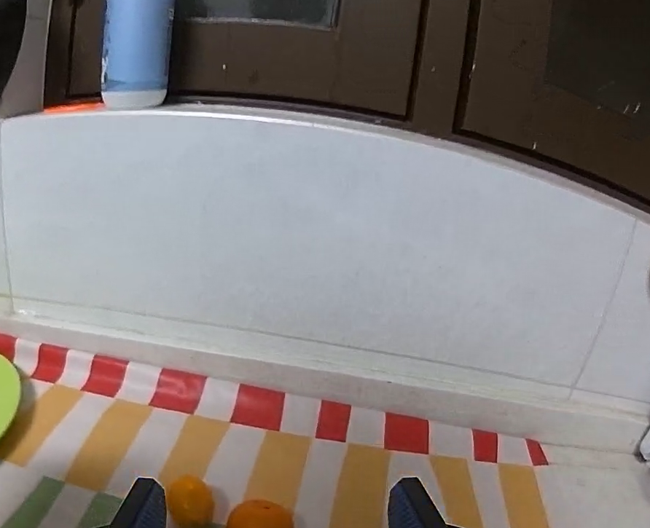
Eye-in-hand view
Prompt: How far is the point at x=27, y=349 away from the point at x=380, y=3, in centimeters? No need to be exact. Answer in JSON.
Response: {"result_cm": 47}

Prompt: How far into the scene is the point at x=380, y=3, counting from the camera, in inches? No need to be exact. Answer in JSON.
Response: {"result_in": 14}

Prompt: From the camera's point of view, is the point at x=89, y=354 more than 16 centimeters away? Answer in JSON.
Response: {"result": true}

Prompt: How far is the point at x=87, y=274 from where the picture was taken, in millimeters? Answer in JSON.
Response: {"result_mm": 377}

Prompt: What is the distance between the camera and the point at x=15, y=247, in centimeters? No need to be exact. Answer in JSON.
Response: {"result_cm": 37}

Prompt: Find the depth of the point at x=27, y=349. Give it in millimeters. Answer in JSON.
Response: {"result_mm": 373}

